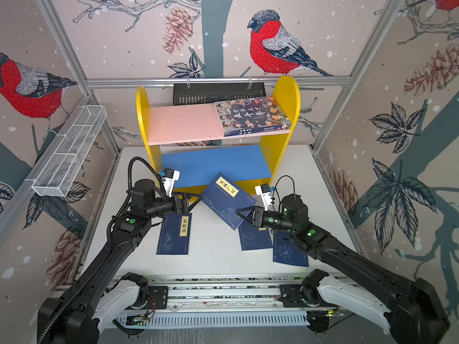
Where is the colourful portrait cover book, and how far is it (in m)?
(256, 115), 0.734 m
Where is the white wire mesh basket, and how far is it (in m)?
(57, 175), 0.715 m
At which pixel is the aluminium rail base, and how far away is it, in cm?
(216, 300), 74.4 cm
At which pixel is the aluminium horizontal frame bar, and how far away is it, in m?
(224, 82), 0.958 m
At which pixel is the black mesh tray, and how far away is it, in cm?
(197, 93), 96.2 cm
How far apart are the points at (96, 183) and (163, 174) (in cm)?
63.4
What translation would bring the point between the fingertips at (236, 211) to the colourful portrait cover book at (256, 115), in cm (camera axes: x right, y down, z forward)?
6.8, -34.2, -1.0
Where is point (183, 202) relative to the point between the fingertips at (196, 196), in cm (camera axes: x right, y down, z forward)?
-3.6, 0.4, -9.3
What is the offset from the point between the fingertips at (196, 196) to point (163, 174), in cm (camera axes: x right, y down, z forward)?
-10.4, -8.2, -5.8
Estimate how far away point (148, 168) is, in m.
0.66
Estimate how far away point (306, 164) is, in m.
1.15
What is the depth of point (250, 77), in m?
0.92
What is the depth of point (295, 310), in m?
0.71
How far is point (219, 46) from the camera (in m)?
0.86
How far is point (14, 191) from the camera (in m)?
0.62
